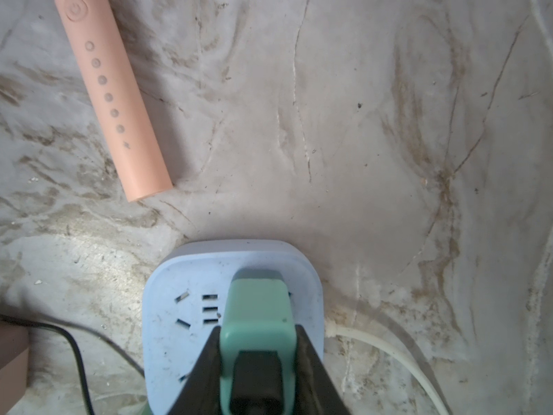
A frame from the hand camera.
* **relative depth the point at (x=389, y=51) wrt the green charger plug @ (x=259, y=316):** 69 mm.
* **Distance (the blue power strip @ (x=179, y=323), the green charger plug @ (x=259, y=316)):** 61 mm.
* **the blue power strip @ (x=179, y=323) depth estimate:** 117 mm.
